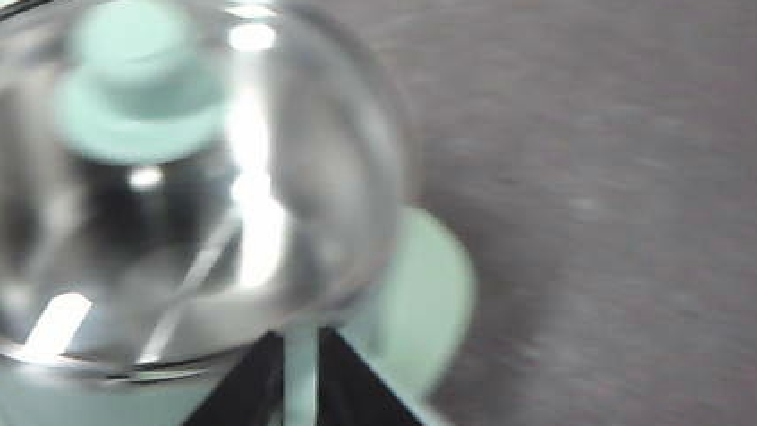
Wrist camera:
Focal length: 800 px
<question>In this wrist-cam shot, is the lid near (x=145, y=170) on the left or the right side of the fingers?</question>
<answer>left</answer>
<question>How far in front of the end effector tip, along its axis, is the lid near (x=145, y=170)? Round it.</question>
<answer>0.10 m</answer>
